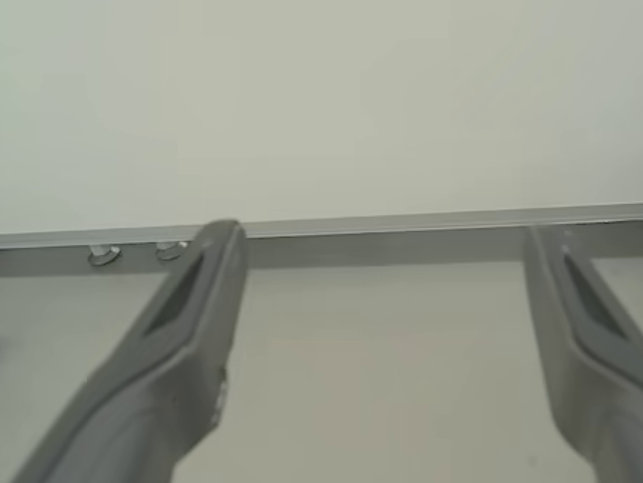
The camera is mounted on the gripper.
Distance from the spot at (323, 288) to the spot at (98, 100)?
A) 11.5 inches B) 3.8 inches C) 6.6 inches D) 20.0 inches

A)

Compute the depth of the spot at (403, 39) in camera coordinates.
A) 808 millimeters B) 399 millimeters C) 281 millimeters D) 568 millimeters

D)

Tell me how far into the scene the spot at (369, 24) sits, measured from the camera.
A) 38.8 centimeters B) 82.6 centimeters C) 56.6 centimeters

C)

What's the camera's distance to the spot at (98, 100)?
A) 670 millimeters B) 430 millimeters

A)

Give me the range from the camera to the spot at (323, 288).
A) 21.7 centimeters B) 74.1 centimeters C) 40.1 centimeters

B)

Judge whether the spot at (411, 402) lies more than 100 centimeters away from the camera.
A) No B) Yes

A)

